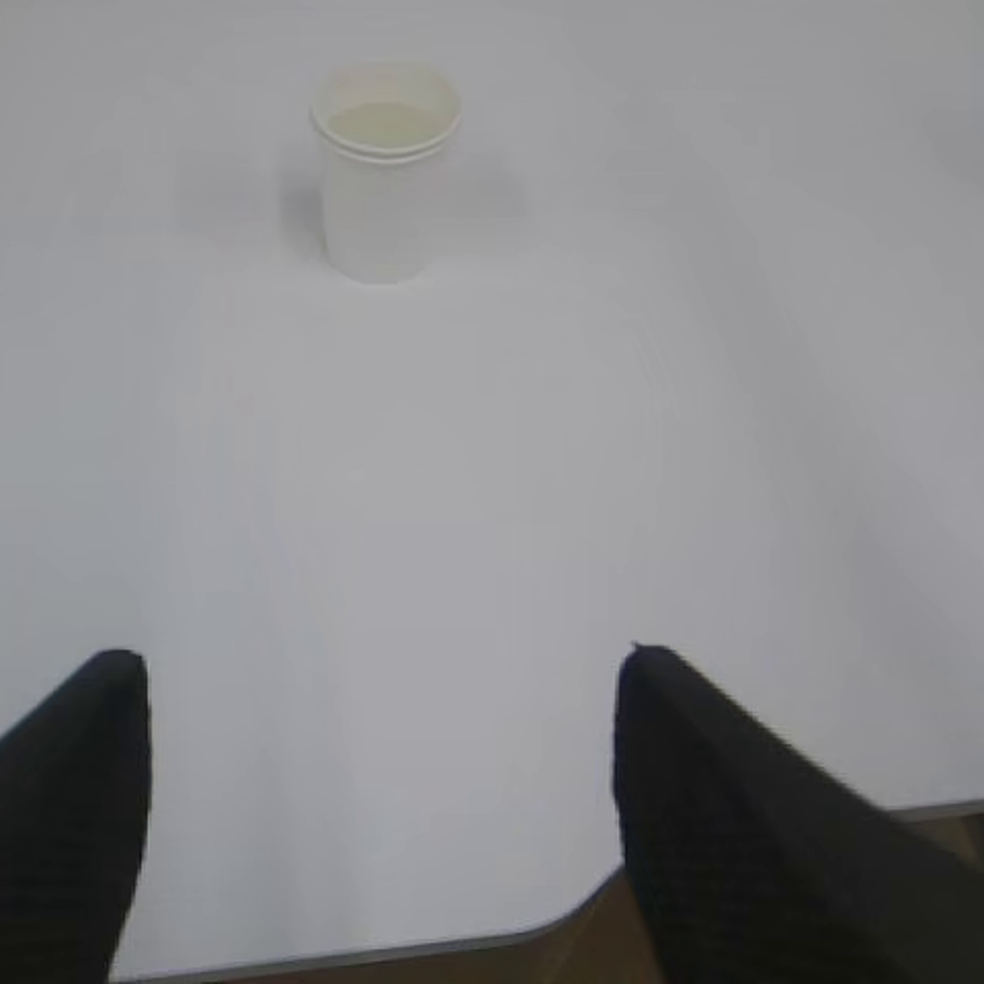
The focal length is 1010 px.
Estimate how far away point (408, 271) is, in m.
0.505
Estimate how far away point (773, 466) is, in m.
0.442
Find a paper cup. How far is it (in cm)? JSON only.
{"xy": [386, 117], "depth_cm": 49.8}
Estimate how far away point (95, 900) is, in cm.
10.1
